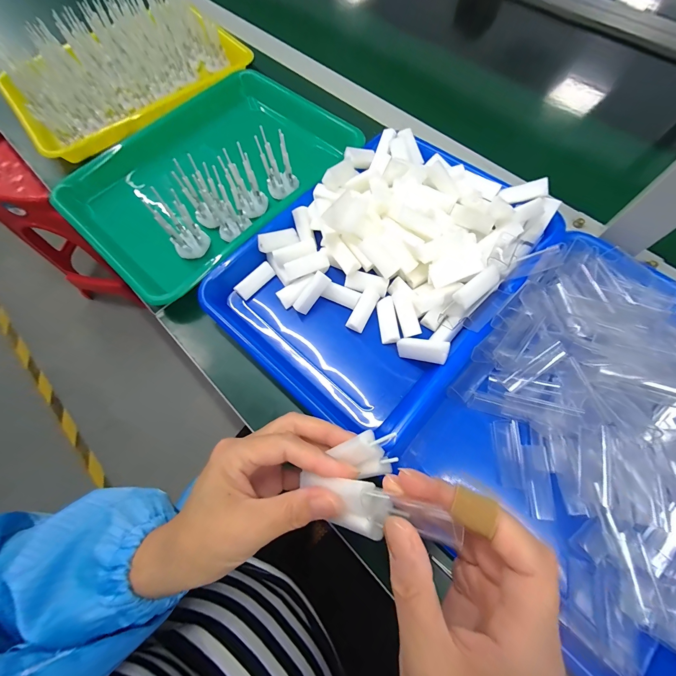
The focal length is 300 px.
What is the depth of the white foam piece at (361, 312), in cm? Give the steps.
Opposite edges: (374, 287), (352, 330)
Physical size ≈ 5.0 cm
Size in the image = √((374 − 352)² + (330 − 287)²) = 48 px
Depth = focal length × physical size / size in the image = 300 × 5.0 / 48 = 31.2 cm
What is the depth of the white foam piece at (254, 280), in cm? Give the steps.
Opposite edges: (238, 295), (271, 267)
Physical size ≈ 4.8 cm
Size in the image = √((271 − 238)² + (295 − 267)²) = 43 px
Depth = focal length × physical size / size in the image = 300 × 4.8 / 43 = 33.5 cm
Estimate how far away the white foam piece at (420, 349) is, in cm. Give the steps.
Opposite edges: (396, 344), (449, 352)
Physical size ≈ 5.0 cm
Size in the image = √((449 − 396)² + (352 − 344)²) = 54 px
Depth = focal length × physical size / size in the image = 300 × 5.0 / 54 = 27.8 cm
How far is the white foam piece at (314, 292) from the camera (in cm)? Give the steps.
Opposite edges: (325, 274), (297, 311)
Physical size ≈ 4.8 cm
Size in the image = √((325 − 297)² + (311 − 274)²) = 46 px
Depth = focal length × physical size / size in the image = 300 × 4.8 / 46 = 31.3 cm
